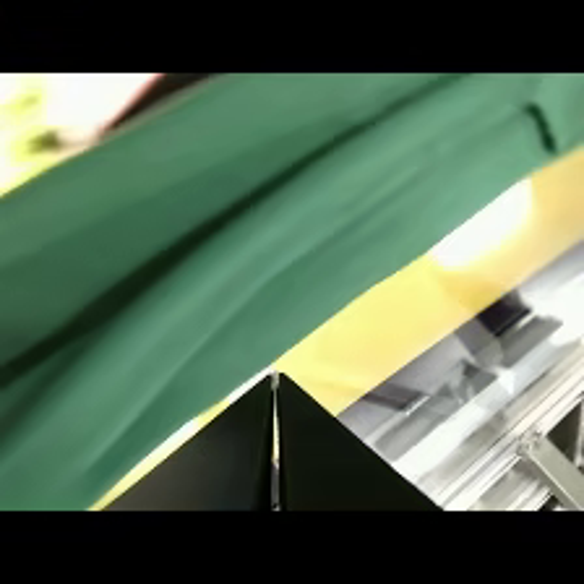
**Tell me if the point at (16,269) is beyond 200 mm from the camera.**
yes

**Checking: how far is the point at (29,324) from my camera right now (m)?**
approximately 0.301 m

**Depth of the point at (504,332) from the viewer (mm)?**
approximately 594 mm

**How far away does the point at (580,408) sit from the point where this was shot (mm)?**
approximately 695 mm

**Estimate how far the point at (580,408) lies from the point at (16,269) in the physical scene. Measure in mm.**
approximately 628 mm

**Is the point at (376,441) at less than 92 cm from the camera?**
yes

